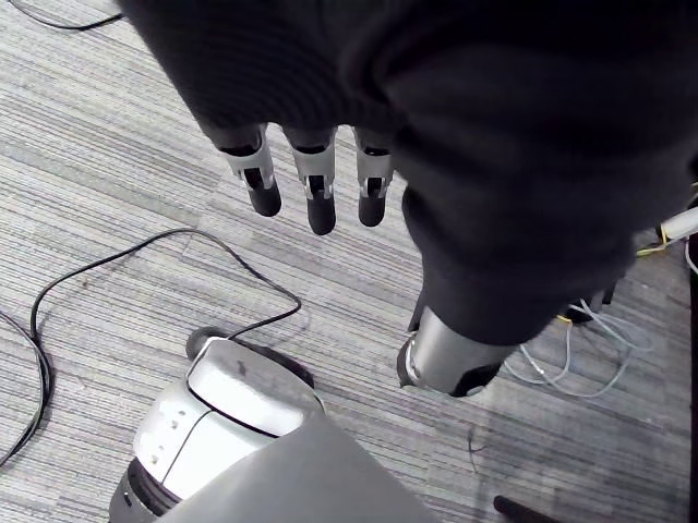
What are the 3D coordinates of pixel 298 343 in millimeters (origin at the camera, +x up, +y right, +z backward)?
(-116, -97, -527)

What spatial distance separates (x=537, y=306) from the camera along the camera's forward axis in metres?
0.064

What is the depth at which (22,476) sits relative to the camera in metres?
0.403

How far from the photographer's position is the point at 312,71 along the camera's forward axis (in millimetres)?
61

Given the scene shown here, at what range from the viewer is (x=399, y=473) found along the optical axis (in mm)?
503

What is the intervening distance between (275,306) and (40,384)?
322 mm

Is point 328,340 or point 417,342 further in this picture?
point 328,340

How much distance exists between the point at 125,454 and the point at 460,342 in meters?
0.541

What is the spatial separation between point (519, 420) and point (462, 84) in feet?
2.173

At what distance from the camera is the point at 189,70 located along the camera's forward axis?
0.064 m

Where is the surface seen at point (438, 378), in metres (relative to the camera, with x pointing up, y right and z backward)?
(-0.028, 0.021, -0.085)

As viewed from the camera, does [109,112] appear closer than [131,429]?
No

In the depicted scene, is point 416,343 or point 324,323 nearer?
point 416,343

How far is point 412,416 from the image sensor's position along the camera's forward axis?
1.750ft

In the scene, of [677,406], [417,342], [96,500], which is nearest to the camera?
[417,342]

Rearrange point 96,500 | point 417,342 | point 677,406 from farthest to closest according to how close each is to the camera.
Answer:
1. point 677,406
2. point 96,500
3. point 417,342

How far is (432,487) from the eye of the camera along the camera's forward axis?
509mm

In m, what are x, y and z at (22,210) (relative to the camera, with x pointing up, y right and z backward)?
(0.092, -0.508, -0.489)

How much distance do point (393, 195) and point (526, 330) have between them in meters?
0.609

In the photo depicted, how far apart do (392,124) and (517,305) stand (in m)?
0.043

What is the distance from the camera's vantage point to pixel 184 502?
94 millimetres

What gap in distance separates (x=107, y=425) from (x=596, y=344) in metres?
0.848

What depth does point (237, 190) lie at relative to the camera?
57.9 cm
